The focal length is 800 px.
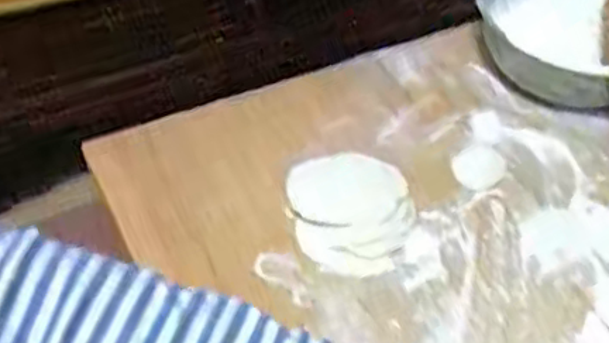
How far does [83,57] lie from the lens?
104.6 centimetres

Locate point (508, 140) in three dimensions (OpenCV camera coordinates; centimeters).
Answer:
(14.7, -2.2, 57.2)

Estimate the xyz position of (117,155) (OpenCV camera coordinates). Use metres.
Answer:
(-0.130, -0.011, 0.566)

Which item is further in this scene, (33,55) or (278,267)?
(33,55)

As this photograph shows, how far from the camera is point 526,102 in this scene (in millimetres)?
597

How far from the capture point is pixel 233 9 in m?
1.116

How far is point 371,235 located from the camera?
0.501 m

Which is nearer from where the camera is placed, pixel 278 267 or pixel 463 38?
pixel 278 267

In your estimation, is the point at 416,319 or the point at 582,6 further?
the point at 582,6

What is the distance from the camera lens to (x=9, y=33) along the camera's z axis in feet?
3.212

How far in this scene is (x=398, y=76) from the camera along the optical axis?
0.621 meters

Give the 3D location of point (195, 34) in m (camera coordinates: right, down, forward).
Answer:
(-0.147, -0.184, 1.093)

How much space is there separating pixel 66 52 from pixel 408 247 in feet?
2.218

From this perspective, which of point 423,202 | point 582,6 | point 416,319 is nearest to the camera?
point 416,319

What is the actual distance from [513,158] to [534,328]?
0.139 metres

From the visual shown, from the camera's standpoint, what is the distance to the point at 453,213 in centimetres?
52.5

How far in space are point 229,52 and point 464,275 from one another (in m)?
0.735

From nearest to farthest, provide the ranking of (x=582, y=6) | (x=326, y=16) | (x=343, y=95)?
(x=343, y=95), (x=582, y=6), (x=326, y=16)

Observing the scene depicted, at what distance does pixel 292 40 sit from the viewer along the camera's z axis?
121.2cm

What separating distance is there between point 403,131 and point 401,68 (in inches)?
2.83

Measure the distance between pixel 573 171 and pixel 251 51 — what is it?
708 millimetres

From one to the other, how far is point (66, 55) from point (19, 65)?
59 mm

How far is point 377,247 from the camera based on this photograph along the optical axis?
0.498m
